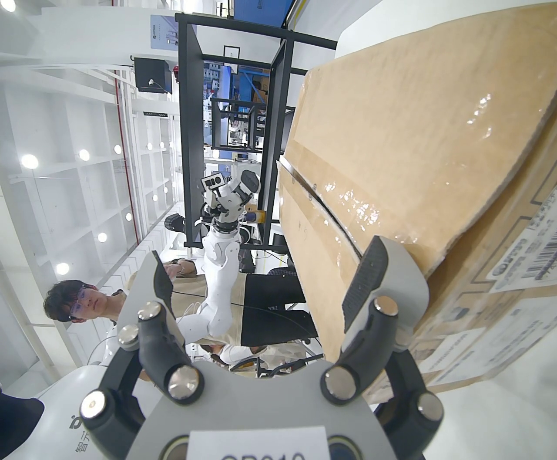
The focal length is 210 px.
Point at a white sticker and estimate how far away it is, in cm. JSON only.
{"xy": [285, 443], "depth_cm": 5.0}
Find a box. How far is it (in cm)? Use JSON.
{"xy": [445, 163], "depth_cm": 7.3}
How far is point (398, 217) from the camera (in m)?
0.10
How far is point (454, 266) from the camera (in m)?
0.07
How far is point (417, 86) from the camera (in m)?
0.09
